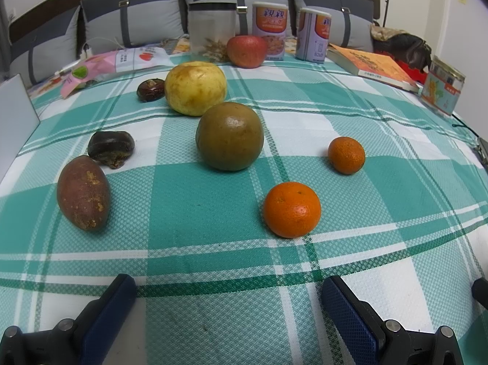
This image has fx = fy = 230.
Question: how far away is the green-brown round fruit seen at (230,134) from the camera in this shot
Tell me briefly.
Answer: That's 5.2in.

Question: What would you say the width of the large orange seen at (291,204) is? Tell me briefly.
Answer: Maybe 1.3in.

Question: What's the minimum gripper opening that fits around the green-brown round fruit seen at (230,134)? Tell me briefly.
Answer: Around 1.8in, I'd say.

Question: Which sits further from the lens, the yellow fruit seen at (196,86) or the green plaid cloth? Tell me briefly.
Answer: The yellow fruit.

